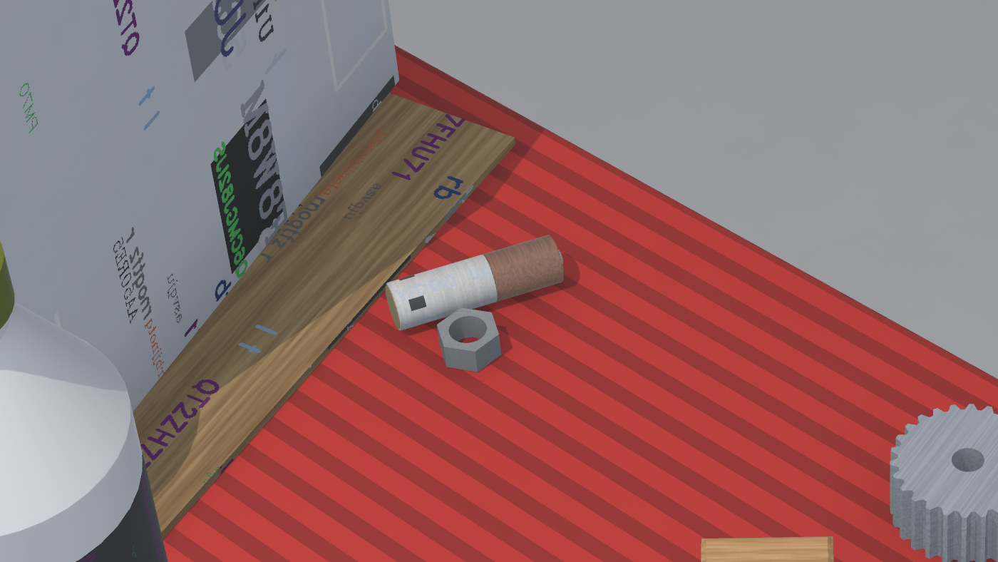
The distance separating the battery at pixel 475,282 and the nut at pixel 465,329 is roughly 14 millimeters.
In the depth comparison of the surface at 339,128 and the gear at pixel 948,484, the closer one is the gear at pixel 948,484.
In this image, the depth of the surface at 723,319 is roughly 945 millimeters.
From where the picture was taken, the nut at pixel 465,329 is about 946 millimeters away.
In camera coordinates, the battery at pixel 475,282 has a depth of 947 millimeters.
Going straight from the gear at pixel 948,484 to the surface at 977,439 covers 18 millimeters.
In this image, the depth of the surface at 157,309 is roughly 930 millimeters.
The estimated distance from the surface at 140,183 to the surface at 723,319 is 171 millimeters.
